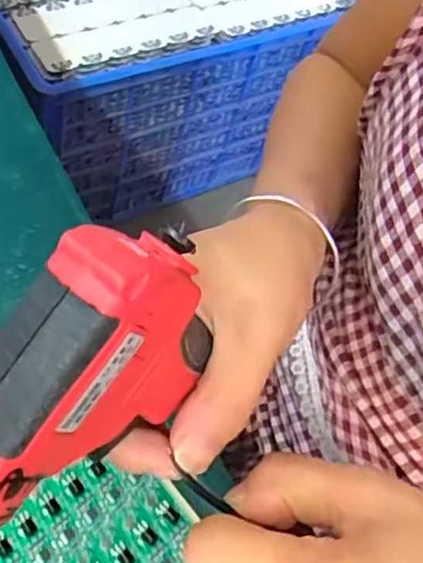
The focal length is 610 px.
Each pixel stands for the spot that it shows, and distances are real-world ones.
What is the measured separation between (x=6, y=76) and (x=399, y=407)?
33.9 cm

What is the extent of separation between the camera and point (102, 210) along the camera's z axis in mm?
1166

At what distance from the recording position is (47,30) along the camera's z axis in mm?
901

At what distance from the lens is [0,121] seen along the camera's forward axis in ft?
1.32

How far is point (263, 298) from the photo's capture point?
0.759 feet

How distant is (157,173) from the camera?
116.0cm

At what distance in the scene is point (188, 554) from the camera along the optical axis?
0.677 ft

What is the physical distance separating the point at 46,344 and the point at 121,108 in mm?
869

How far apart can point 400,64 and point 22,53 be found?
0.72 metres

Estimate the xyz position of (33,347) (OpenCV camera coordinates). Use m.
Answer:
(-0.046, 0.017, 0.154)

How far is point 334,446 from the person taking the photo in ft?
1.22

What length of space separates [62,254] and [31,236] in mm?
218

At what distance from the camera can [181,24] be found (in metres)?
1.01

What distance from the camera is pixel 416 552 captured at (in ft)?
0.63

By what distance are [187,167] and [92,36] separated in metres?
0.36

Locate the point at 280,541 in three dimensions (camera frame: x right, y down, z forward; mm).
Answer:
(19, 76, 197)

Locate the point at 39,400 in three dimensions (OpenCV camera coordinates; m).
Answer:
(-0.043, 0.029, 0.152)
